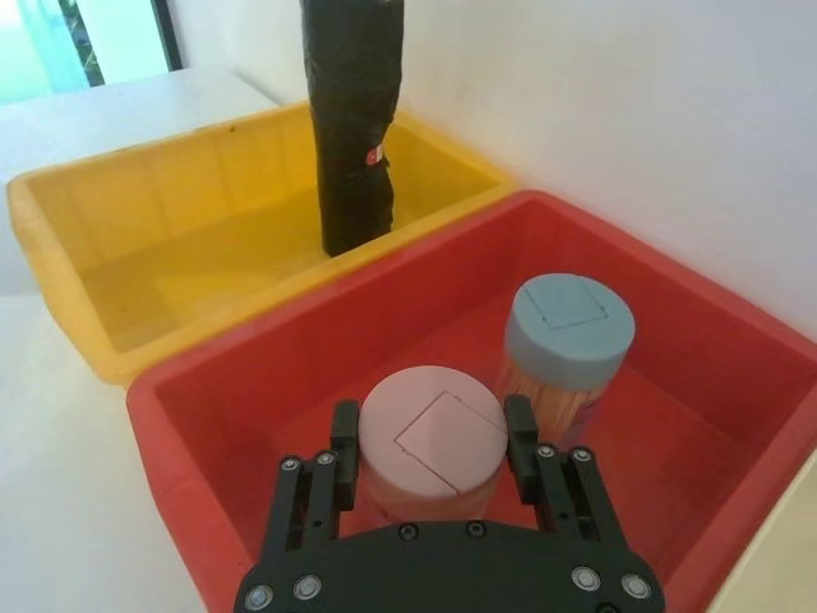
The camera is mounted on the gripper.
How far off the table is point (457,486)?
9.3 cm
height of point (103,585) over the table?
0.0 cm
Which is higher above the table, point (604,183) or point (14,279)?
Point (604,183)
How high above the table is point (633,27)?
15.5 cm
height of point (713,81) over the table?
14.4 cm
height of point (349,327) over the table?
4.5 cm
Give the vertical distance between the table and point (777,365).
5.5 cm
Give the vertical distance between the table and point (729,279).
6.3 cm
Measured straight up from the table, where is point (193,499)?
6.9 cm
